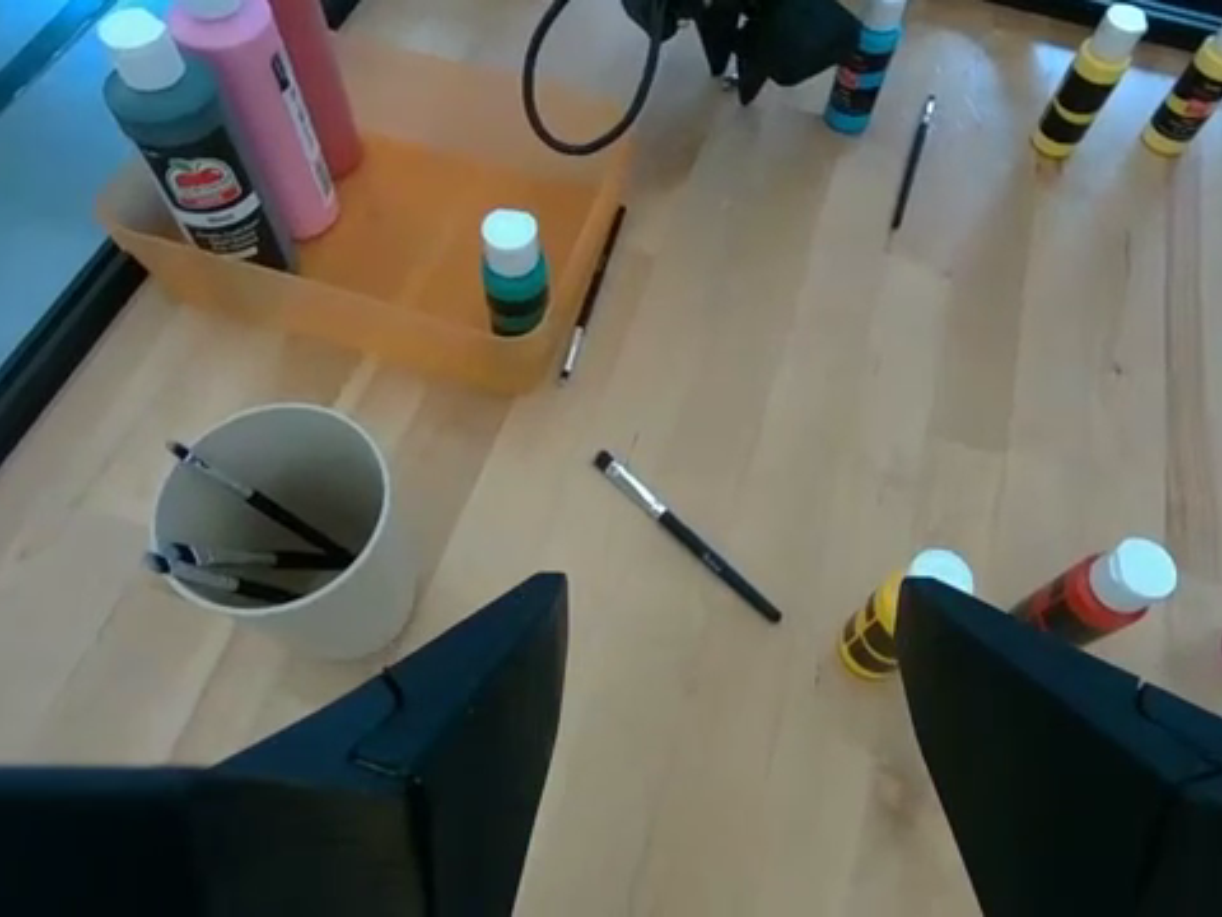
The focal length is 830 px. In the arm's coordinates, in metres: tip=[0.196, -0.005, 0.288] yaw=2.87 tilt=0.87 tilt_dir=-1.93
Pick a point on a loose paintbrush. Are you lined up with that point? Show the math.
Loose paintbrush: pixel (691, 538)
Spot straight below the gripper: (612, 838)
Gap right in the picture ≈ 0.037 m
Gap up in the picture ≈ 0.144 m
Picture right, in the arm's axes = (cos(yaw), sin(yaw)) = (cos(2.87), sin(2.87)) = (-0.963, 0.268)
Picture up, in the arm's axes = (-sin(yaw), cos(yaw)) = (-0.268, -0.963)
Move = gap right * picture right + gap up * picture up = 0.037 * (-0.963, 0.268) + 0.144 * (-0.268, -0.963) = (-0.074, -0.129) m
New position = tip + move = (0.196, -0.005) + (-0.074, -0.129) = (0.122, -0.134) m
Length of the move = sqrt((-0.074)^2 + (-0.129)^2) = 0.149 m
Lined up (within 0.02 m)? 0.149 >= 0.02, so no
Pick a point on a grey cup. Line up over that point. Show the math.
Grey cup: pixel (271, 536)
Spot straight below the gripper: (612, 838)
Gap right in the picture ≈ -0.153 m
Gap up in the picture ≈ 0.110 m
Picture right, in the arm's axes = (cos(yaw), sin(yaw)) = (cos(2.87), sin(2.87)) = (-0.963, 0.268)
Picture up, in the arm's axes = (-sin(yaw), cos(yaw)) = (-0.268, -0.963)
Move = gap right * picture right + gap up * picture up = -0.153 * (-0.963, 0.268) + 0.110 * (-0.268, -0.963) = (0.118, -0.147) m
New position = tip + move = (0.196, -0.005) + (0.118, -0.147) = (0.314, -0.152) m
Length of the move = sqrt(0.118^2 + (-0.147)^2) = 0.189 m
Lined up before the move (within 0.02 m)? 0.189 >= 0.02, so no
